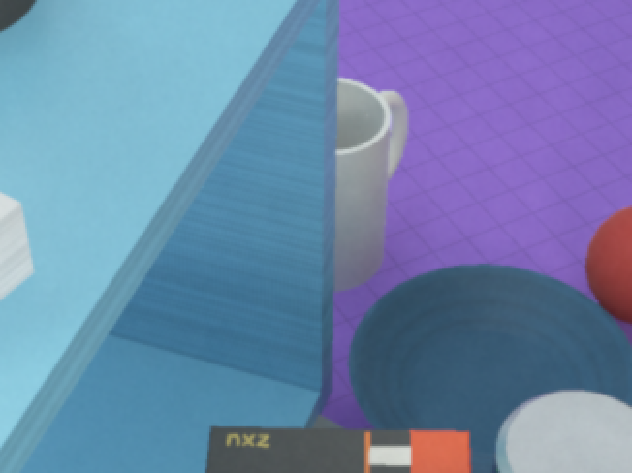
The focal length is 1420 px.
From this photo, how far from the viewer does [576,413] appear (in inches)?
23.82

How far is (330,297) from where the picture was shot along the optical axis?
706mm

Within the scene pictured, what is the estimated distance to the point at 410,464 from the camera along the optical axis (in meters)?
0.491

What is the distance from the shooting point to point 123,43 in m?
0.516

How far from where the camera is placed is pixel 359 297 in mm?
813

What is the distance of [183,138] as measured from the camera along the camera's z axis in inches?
18.78

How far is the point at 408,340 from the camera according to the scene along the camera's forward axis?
776mm

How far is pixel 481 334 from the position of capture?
0.787 m

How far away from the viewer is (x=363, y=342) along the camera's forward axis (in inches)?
29.86
